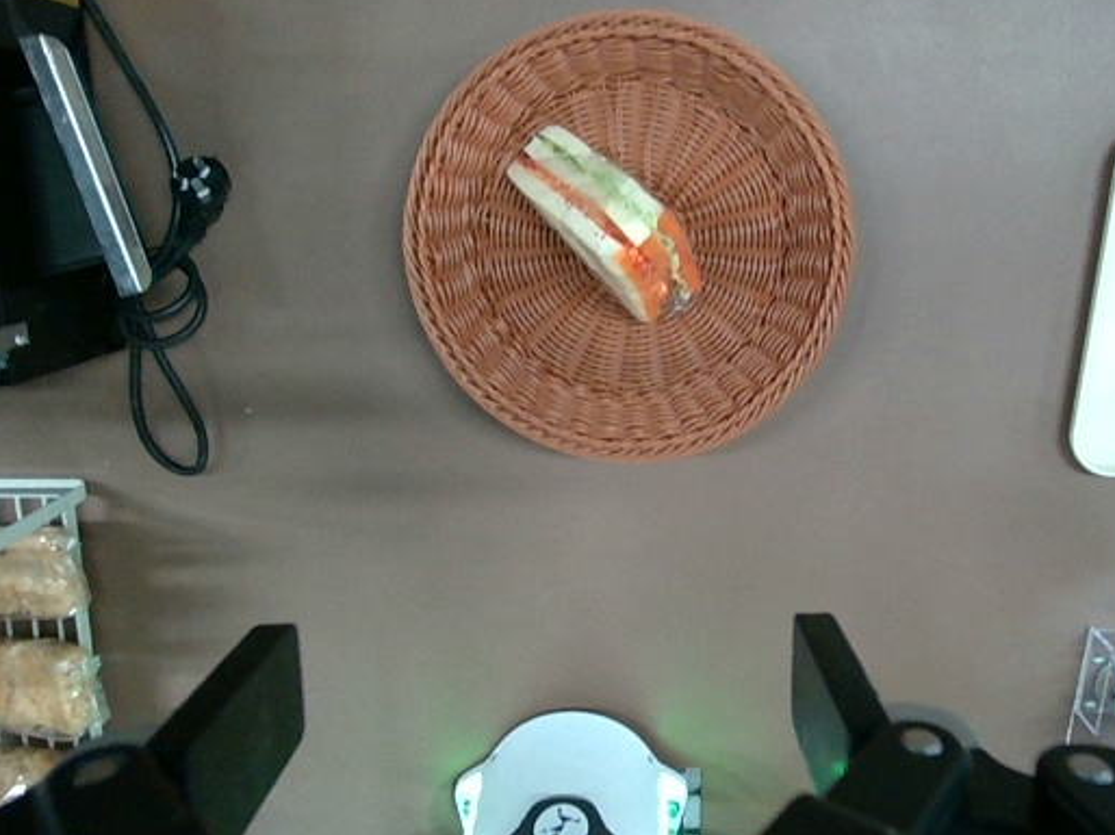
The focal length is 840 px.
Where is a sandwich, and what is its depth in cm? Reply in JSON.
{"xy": [606, 224], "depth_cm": 48.5}
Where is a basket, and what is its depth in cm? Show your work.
Location: (771, 335)
Opposite edges: (404, 235), (853, 235)
Size in pixels = 853 - 404 = 449 px
Real size: about 29.2 cm
Distance from the camera = focal length * real size / size in pixels = 840 * 29.2 / 449 = 54.6 cm
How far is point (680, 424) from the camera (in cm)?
58.5
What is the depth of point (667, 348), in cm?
60.2
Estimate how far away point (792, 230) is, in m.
0.584
